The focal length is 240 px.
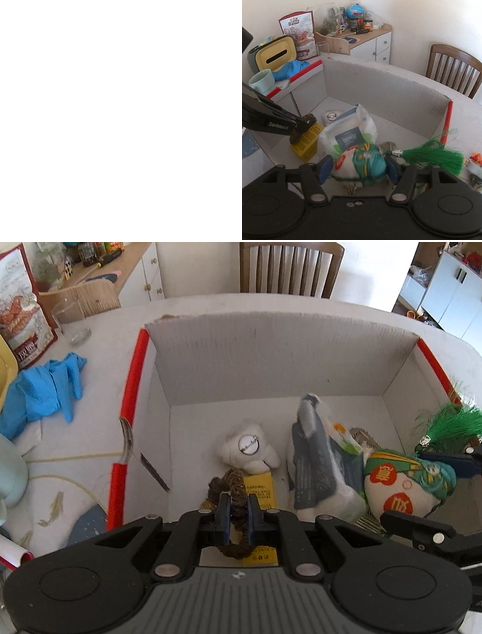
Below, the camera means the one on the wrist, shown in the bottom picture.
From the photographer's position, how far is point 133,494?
124 millimetres

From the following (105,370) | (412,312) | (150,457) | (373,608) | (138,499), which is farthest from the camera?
(412,312)

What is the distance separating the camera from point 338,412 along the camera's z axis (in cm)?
26.7

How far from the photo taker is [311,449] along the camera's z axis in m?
0.17

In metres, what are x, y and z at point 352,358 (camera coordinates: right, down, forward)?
(0.118, -0.084, 0.224)

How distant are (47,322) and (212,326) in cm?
37.3

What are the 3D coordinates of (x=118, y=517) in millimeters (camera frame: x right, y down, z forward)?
(-60, 39, 102)

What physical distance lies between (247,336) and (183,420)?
0.11 metres

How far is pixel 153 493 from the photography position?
0.546ft

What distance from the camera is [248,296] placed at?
39.5 cm

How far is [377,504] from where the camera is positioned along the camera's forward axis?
0.15 m

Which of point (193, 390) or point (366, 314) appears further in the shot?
point (366, 314)

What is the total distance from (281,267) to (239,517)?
42.05 inches

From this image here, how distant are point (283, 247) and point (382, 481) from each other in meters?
1.03

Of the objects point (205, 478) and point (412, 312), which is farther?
point (412, 312)

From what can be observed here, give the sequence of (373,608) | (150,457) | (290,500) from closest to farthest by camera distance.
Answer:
(373,608), (150,457), (290,500)

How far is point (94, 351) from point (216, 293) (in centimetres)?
85.3

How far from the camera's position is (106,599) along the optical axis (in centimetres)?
4.2

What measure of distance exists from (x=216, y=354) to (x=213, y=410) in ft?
0.23

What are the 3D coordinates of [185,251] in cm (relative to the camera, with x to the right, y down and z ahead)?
(-22.6, -78.0, 76.2)

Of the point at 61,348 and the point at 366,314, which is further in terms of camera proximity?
the point at 366,314

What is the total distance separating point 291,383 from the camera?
0.25 meters

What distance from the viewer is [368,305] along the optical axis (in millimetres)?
1094
